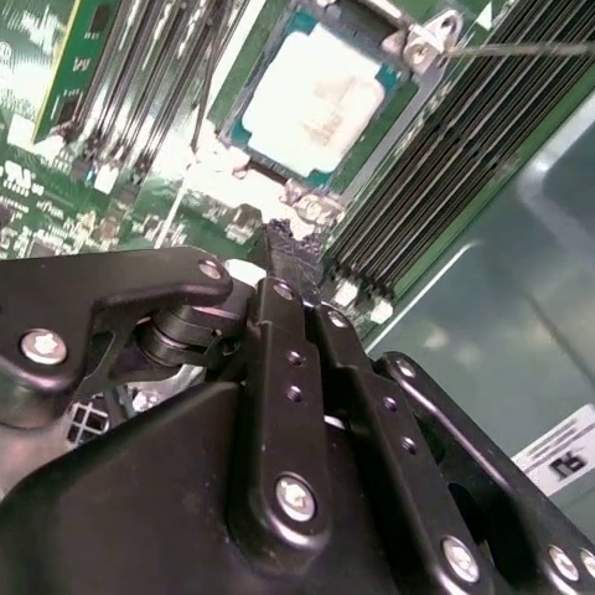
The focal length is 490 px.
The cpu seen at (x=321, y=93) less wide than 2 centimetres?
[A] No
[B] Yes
[A]

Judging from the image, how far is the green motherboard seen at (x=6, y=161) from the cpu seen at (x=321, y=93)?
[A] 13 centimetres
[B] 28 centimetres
[A]

